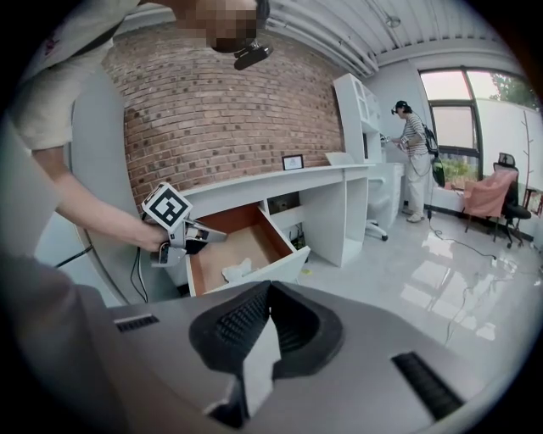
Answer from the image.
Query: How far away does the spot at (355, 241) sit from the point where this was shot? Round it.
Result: Approx. 103 cm
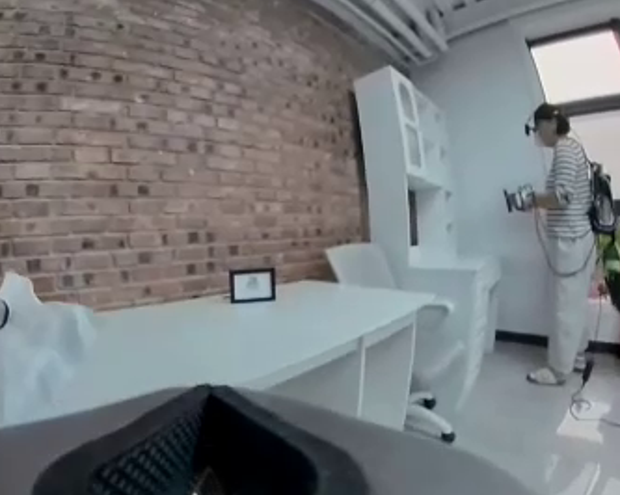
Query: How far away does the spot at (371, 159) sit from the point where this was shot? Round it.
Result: Approx. 167 cm
